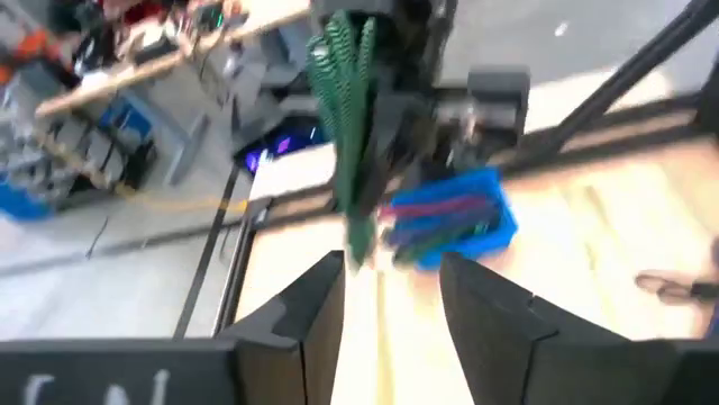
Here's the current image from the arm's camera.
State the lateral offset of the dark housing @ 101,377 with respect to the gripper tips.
36 mm to the left.

